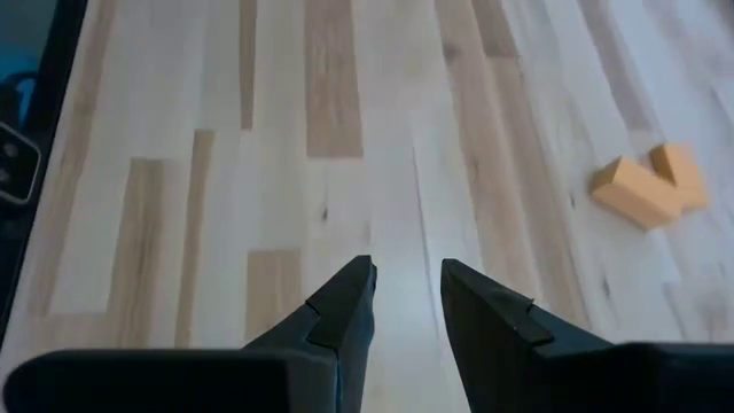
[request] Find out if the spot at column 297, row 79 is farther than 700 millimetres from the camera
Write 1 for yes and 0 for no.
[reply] 0
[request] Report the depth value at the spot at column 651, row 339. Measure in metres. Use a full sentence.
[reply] The depth of the spot at column 651, row 339 is 0.291 metres.
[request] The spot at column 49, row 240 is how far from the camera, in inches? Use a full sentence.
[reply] From the viewpoint of this photo, the spot at column 49, row 240 is 9.8 inches away.
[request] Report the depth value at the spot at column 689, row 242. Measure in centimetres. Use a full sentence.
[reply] The spot at column 689, row 242 sits 32.9 centimetres from the camera.
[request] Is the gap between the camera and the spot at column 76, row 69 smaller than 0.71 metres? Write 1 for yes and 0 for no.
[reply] 1
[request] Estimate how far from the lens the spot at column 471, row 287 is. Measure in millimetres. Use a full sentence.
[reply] The spot at column 471, row 287 is at a depth of 83 millimetres.
